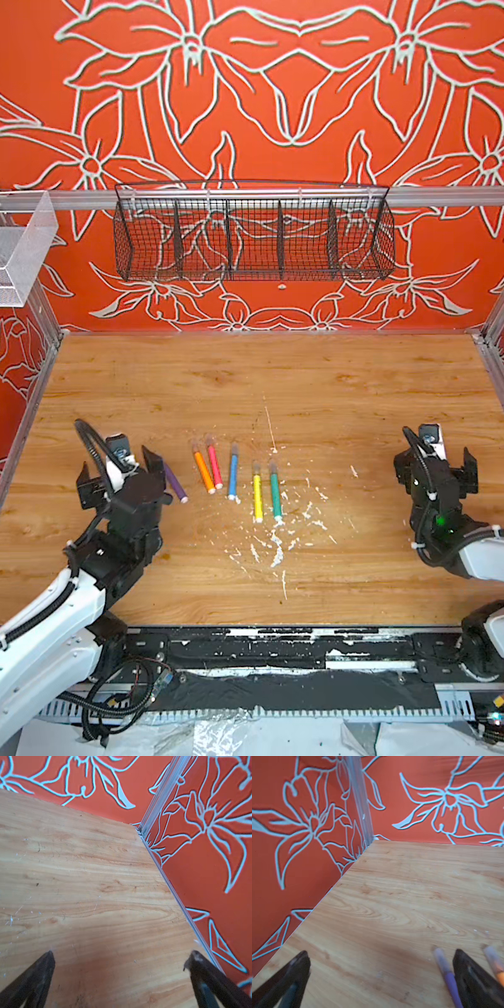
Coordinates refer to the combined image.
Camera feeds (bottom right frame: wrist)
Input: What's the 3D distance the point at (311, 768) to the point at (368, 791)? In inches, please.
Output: 9.0 in
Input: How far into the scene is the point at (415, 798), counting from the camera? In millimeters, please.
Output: 482 mm
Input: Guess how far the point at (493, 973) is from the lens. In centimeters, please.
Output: 21.3 cm
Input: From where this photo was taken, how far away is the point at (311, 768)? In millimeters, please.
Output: 357 mm
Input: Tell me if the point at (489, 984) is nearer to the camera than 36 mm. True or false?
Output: False
